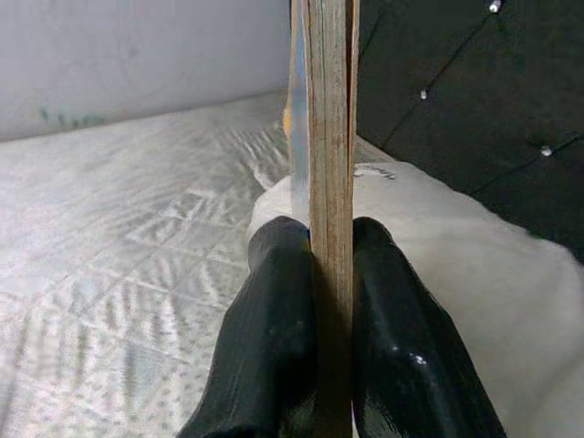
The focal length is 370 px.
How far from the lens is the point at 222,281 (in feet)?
2.104

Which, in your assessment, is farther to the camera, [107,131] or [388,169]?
[107,131]

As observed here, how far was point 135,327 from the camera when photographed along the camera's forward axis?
1.869ft

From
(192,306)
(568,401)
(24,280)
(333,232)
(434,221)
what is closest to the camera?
(333,232)

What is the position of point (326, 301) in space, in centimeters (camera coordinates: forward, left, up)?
(7.4, -0.7, -1.7)

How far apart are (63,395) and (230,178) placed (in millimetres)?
568

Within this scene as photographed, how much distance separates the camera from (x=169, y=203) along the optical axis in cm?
84.6

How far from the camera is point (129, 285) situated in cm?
64.2

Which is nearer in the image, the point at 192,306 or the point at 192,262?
the point at 192,306

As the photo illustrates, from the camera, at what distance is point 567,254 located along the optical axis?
0.432 m

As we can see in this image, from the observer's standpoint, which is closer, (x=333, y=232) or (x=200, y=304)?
(x=333, y=232)

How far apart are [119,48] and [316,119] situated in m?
1.336

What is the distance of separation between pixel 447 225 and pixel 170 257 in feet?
1.614

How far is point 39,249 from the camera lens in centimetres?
73.3

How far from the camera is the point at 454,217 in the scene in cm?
47.7

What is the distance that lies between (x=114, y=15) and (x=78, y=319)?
97.3 cm

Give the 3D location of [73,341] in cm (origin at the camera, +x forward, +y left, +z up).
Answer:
(55.3, 33.1, -19.2)

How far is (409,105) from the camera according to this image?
33.60 inches

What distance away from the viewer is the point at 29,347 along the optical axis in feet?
1.804

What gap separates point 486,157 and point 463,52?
0.656 feet

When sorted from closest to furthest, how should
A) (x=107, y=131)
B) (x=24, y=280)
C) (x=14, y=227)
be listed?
(x=24, y=280) → (x=14, y=227) → (x=107, y=131)

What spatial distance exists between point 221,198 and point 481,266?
1.943 feet

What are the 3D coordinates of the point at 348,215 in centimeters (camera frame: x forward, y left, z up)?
(7.5, -1.1, 0.0)
